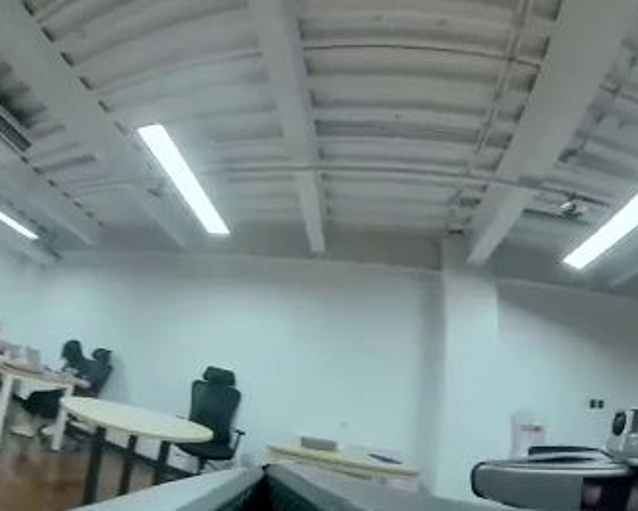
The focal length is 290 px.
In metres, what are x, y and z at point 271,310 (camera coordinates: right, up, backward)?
(-0.506, -0.579, -3.083)

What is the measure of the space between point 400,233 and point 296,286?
50.06 inches

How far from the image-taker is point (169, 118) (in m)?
2.202

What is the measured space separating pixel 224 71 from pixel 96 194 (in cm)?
256.9

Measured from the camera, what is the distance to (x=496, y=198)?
7.523ft

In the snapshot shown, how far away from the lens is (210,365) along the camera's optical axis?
2854mm

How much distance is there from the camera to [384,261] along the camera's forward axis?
318.5 cm

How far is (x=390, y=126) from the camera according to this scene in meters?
2.141

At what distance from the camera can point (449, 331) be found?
2.613m

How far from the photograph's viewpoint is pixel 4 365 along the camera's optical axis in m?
1.605

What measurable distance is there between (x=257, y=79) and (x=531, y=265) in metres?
3.131

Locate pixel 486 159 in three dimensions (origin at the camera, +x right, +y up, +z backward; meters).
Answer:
(1.295, 0.769, -2.219)

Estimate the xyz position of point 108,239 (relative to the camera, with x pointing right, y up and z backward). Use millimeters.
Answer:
(-3139, 352, -3849)

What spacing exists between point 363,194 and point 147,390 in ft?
10.245

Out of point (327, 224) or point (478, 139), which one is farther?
point (327, 224)

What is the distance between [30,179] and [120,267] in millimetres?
1681

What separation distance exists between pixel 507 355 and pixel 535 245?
4.039 ft

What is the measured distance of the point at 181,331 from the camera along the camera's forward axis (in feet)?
10.040

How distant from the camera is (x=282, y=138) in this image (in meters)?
2.352

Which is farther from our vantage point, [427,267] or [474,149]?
[427,267]

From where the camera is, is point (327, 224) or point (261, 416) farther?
point (327, 224)
